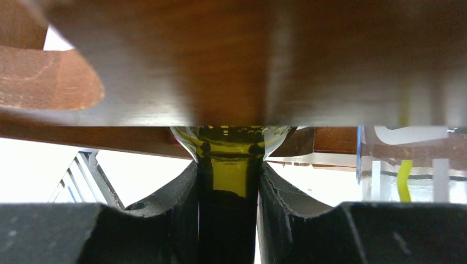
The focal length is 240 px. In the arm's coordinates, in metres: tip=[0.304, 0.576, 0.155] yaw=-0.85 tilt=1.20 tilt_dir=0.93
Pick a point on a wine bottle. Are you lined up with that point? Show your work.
Wine bottle: pixel (229, 149)
Going straight down, the gripper lands at: (229, 159)
Gap right in the image: about 0.021 m
Gap up in the image: about -0.002 m
Image right, in the arm's axes = (cos(yaw), sin(yaw)) = (cos(-0.85), sin(-0.85)) = (0.660, -0.751)
Image up, in the arm's axes = (-sin(yaw), cos(yaw)) = (0.751, 0.660)
Move = gap right * image right + gap up * image up = 0.021 * (0.660, -0.751) + (-0.002) * (0.751, 0.660) = (0.012, -0.017) m
Goal = tip + move = (0.304, 0.576) + (0.012, -0.017) = (0.316, 0.559) m
Length of the move = sqrt(0.012^2 + (-0.017)^2) = 0.021 m
Lined up (within 0.02 m)? 0.021 >= 0.02, so no
